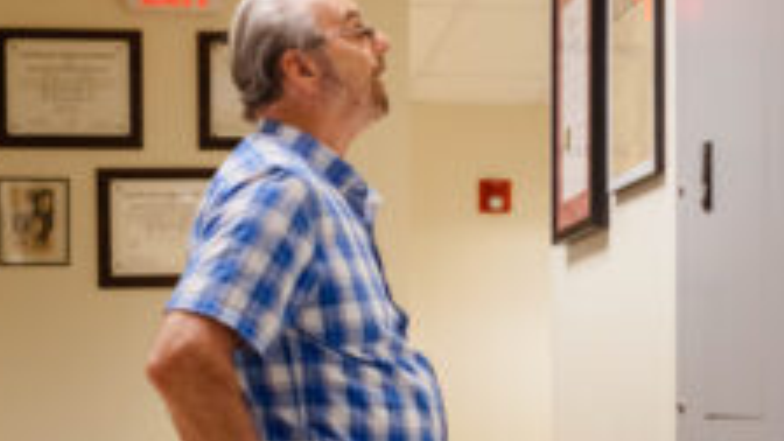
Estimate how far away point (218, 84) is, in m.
4.55
